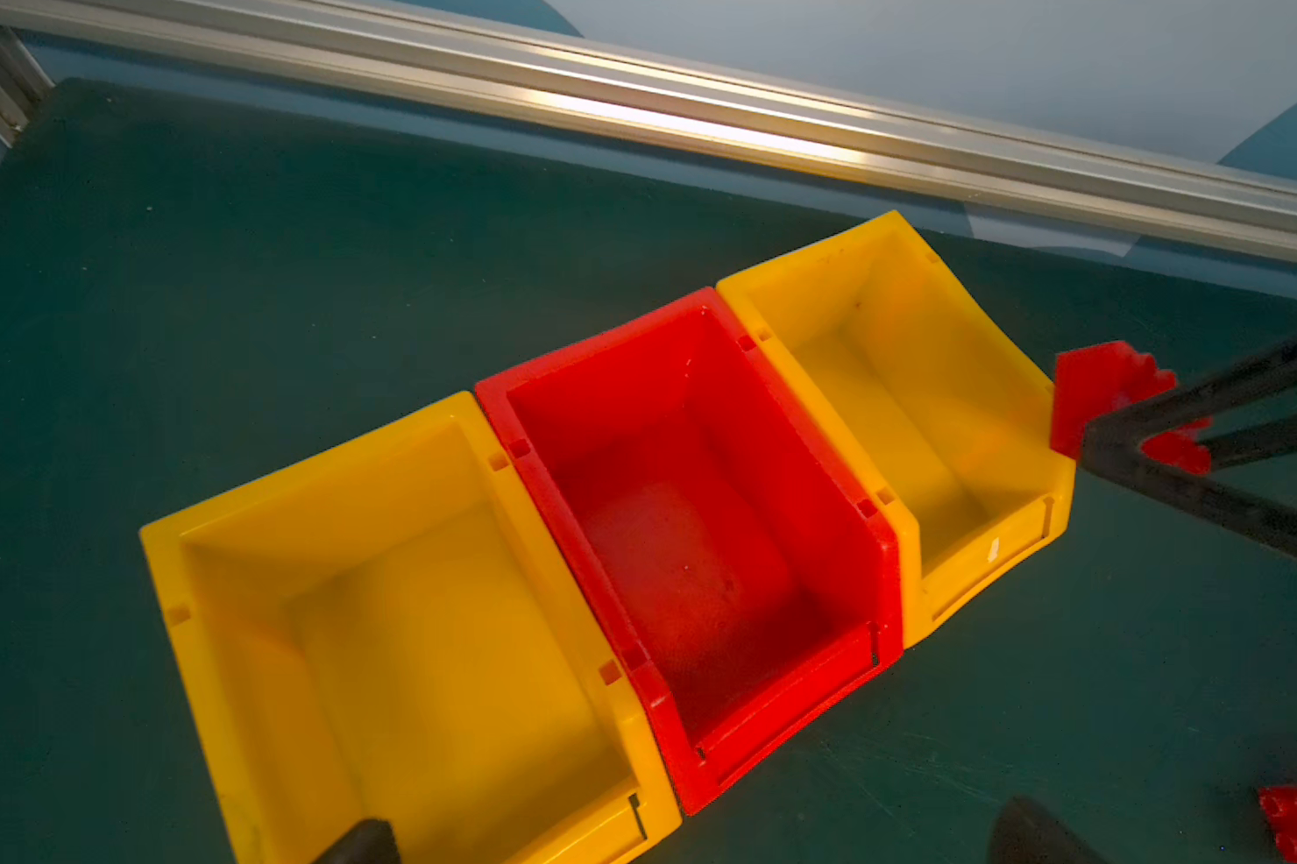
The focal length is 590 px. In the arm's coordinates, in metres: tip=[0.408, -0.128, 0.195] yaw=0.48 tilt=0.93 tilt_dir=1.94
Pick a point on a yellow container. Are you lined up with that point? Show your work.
Yellow container: pixel (408, 684)
Spot straight below the gripper: (626, 797)
Error right in the image: about -0.095 m
Error up in the image: about 0.041 m
Image right, in the arm's axes = (cos(yaw), sin(yaw)) = (cos(0.48), sin(0.48)) = (0.887, 0.462)
Image up, in the arm's axes = (-sin(yaw), cos(yaw)) = (-0.462, 0.887)
Move = error right * image right + error up * image up = -0.095 * (0.887, 0.462) + 0.041 * (-0.462, 0.887) = (-0.103, -0.008) m
New position = tip + move = (0.408, -0.128) + (-0.103, -0.008) = (0.305, -0.136) m
Length of the move = sqrt((-0.103)^2 + (-0.008)^2) = 0.103 m
Lined up (within 0.02 m)? 0.103 >= 0.02, so no
